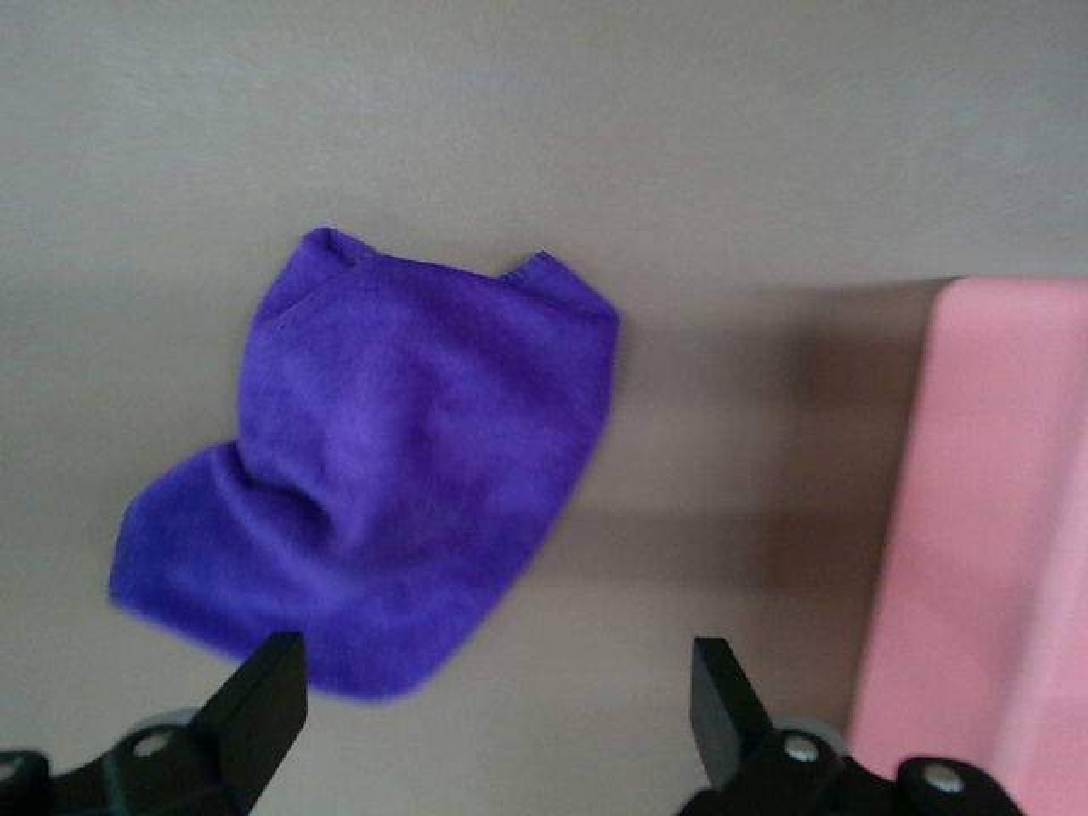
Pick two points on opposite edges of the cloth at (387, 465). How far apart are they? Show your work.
Physical size: about 14.2 cm
Edge pixels: (240, 370), (530, 557)
Apparent size = sqrt((530 - 240)^2 + (557 - 370)^2) = 345 px
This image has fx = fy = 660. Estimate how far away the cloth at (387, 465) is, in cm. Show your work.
Distance = focal length * physical size / apparent size = 660 * 14.2 / 345 = 27.2 cm
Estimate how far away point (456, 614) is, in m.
0.30
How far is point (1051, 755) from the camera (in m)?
0.24
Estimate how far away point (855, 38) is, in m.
0.24
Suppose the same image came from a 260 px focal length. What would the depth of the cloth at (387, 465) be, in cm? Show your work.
Distance = focal length * physical size / apparent size = 260 * 14.2 / 345 = 10.7 cm
